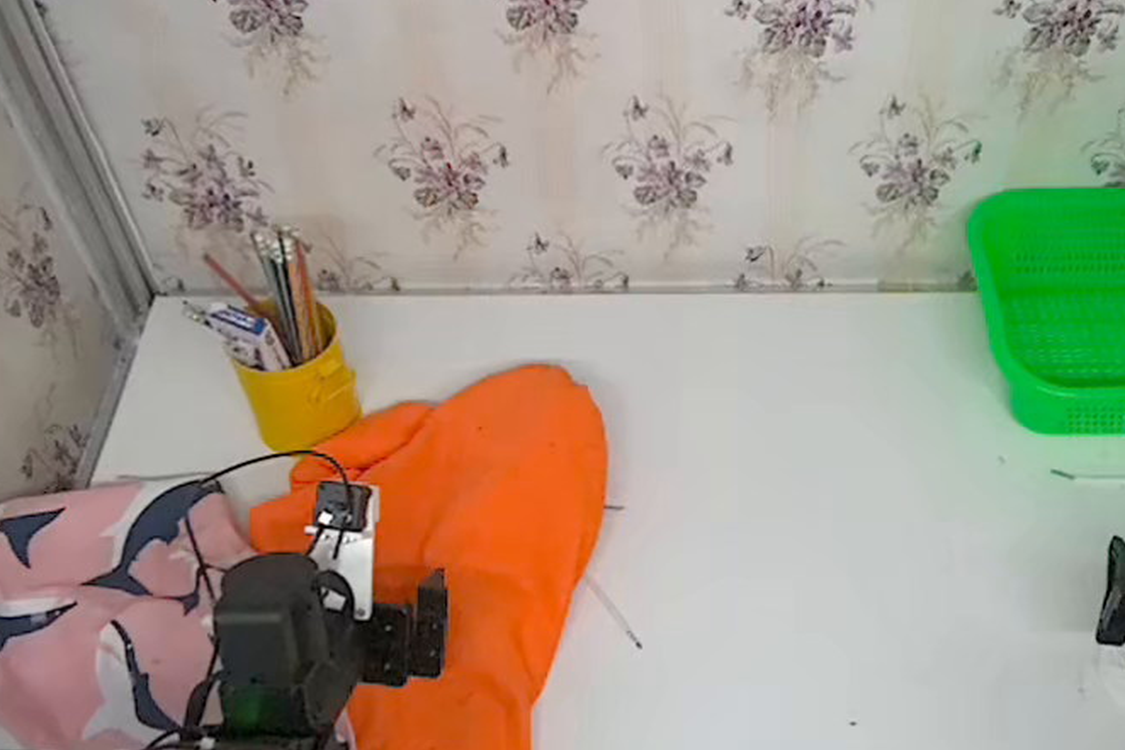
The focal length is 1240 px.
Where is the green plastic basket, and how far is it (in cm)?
(1113, 313), 122.7 cm
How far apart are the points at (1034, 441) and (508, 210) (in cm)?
54.1
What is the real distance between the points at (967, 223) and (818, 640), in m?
0.451
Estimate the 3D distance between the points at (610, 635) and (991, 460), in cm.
37.7
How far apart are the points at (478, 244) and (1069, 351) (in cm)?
58.4
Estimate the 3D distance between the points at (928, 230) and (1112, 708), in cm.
49.8
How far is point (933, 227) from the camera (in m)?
1.226
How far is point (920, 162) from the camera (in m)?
1.177
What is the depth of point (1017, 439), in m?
1.130
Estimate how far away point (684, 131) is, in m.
1.149
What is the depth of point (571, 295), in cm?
126.5
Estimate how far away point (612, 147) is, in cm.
115.8
